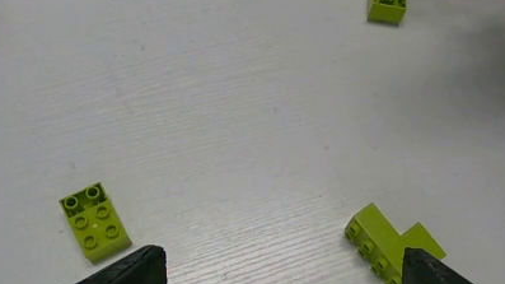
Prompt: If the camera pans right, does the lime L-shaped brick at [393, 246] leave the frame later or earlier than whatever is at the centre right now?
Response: later

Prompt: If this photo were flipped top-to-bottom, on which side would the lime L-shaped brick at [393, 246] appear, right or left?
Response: right

